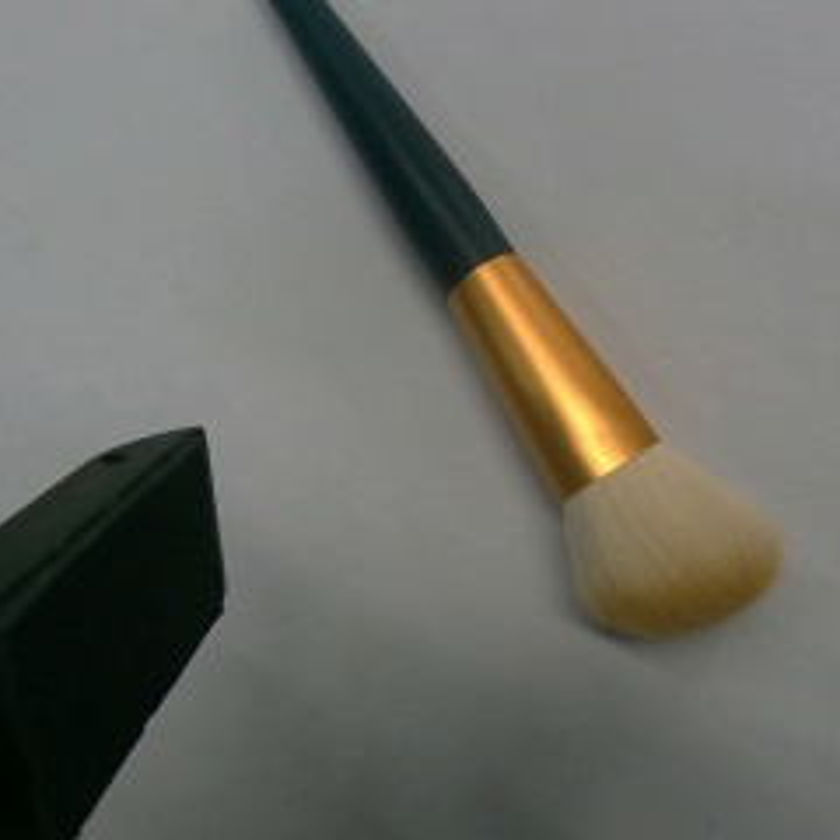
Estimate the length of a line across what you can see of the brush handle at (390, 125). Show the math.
Actual size ≈ 1.3 cm
Endpoints: (359, 146), (412, 112)
Apparent size = sqrt((412 - 359)^2 + (146 - 112)^2) = 63 px
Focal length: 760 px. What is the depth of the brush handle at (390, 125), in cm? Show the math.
Distance = focal length * actual size / apparent size = 760 * 1.3 / 63 = 15.7 cm
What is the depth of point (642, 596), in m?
0.127
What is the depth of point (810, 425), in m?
0.153
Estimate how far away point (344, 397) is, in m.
0.158
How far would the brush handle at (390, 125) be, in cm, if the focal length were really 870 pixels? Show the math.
Distance = focal length * actual size / apparent size = 870 * 1.3 / 63 = 18.0 cm
